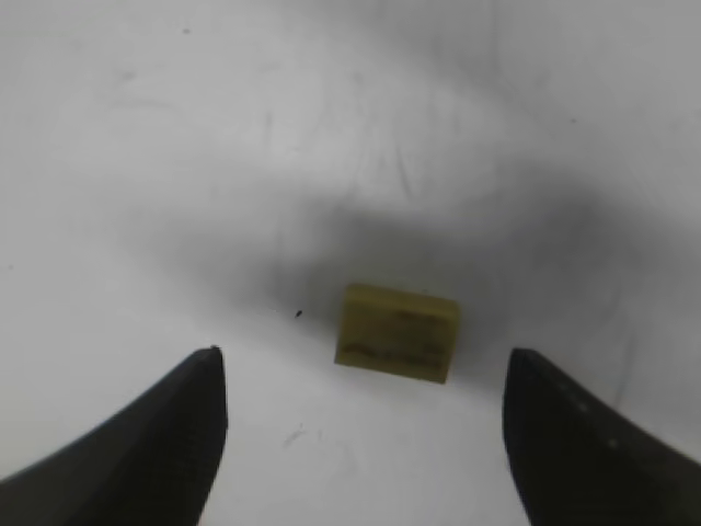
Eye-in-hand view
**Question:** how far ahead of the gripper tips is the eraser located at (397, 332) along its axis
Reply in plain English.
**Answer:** Close to 1.1 inches.

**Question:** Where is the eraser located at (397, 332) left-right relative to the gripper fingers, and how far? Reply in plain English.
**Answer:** About 0.4 inches right.

